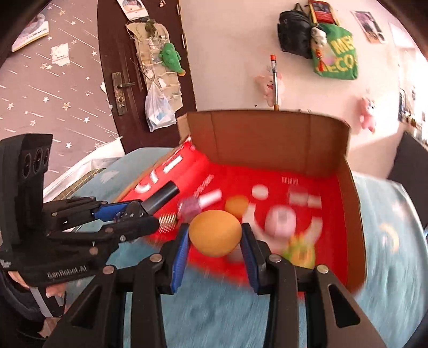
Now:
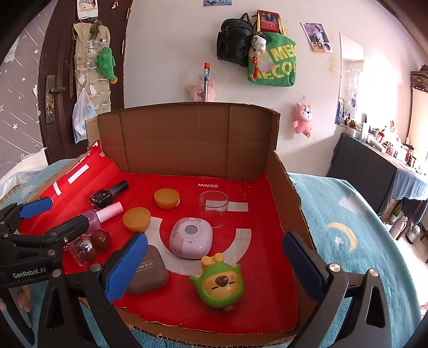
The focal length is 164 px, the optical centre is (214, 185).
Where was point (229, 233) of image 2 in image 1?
[306, 221]
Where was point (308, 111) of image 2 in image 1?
[372, 106]
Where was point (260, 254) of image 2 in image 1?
[327, 240]
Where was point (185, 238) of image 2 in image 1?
[278, 223]
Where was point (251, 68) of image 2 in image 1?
[316, 61]
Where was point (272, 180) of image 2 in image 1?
[342, 182]
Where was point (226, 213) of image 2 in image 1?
[305, 206]
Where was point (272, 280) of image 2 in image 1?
[332, 261]
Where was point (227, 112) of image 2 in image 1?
[307, 121]
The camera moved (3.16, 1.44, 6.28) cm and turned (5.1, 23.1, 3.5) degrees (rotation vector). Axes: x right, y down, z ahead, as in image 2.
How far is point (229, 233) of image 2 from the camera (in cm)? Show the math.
Match in image 1: (306, 221)
Lens distortion: too large to triangulate
Depth by eye: about 19.6 cm
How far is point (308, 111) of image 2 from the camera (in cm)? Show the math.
Match in image 1: (372, 106)
Lens distortion: too large to triangulate
Depth by eye: about 92.9 cm
